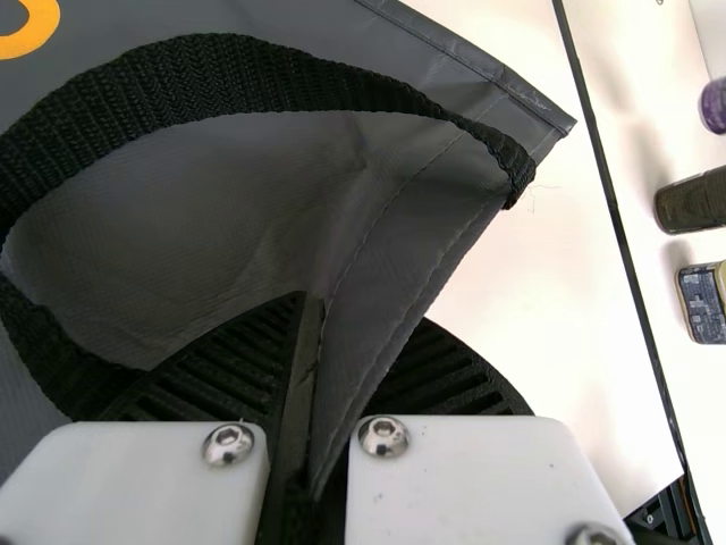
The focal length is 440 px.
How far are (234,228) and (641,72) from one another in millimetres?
588

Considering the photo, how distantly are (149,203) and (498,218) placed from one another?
303 millimetres

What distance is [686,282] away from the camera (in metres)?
0.514

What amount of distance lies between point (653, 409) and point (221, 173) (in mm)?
501

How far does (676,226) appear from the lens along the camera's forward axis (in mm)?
510

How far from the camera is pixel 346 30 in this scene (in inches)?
10.68

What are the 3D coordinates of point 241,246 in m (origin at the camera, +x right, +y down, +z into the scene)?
(-0.059, -0.009, 0.215)

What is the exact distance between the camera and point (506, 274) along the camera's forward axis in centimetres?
39.9

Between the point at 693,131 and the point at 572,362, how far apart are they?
0.409 metres

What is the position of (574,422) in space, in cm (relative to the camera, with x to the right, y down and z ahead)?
(20.0, 14.8, 41.4)

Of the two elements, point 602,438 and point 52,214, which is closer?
point 52,214

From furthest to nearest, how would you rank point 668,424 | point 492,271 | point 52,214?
point 668,424
point 492,271
point 52,214

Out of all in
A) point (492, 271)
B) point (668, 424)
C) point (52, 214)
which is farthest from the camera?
point (668, 424)

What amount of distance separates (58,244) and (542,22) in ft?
1.681

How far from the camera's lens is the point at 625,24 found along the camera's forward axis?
558 mm

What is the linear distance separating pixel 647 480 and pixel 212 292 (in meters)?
0.486

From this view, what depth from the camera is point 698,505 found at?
1.599 feet

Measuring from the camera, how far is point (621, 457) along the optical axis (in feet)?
1.441

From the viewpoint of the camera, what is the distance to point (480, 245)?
391mm

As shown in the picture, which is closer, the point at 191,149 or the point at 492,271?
the point at 191,149

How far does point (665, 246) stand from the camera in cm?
52.4

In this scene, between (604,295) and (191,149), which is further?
(604,295)

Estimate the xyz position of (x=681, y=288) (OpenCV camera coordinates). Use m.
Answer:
(0.380, 0.028, 0.522)
